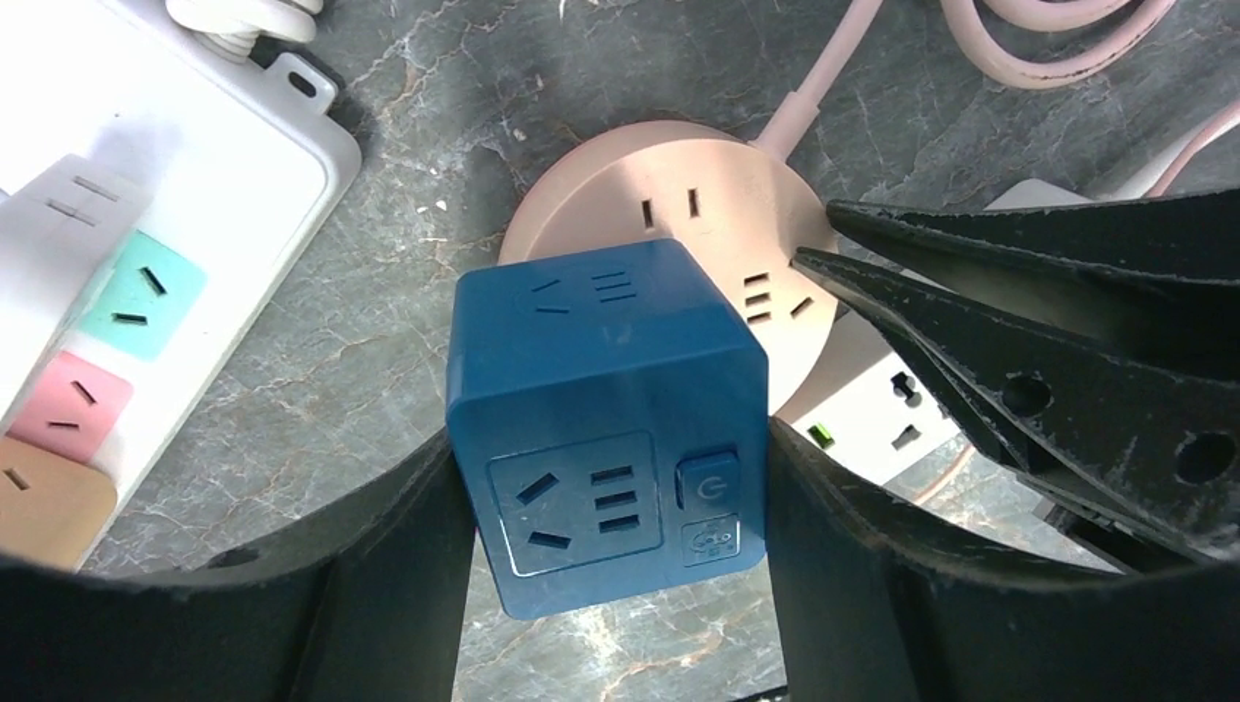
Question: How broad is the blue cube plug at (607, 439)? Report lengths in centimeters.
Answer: 5.7 cm

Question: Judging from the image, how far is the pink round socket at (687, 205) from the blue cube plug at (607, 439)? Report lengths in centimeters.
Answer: 7.8 cm

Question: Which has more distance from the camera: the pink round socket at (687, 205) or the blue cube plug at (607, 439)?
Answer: the pink round socket

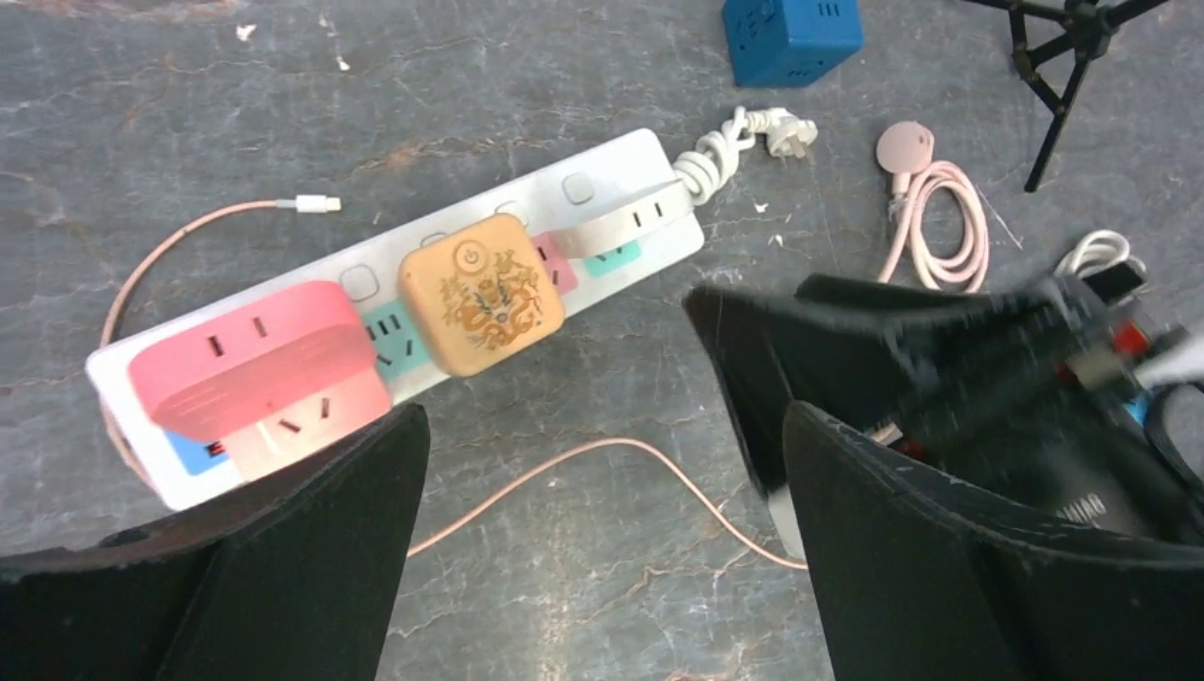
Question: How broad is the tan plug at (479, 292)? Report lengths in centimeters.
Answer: 6.0 cm

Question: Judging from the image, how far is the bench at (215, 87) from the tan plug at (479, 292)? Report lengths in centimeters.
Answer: 18.8 cm

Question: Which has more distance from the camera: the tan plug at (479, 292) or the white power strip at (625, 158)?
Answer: the white power strip

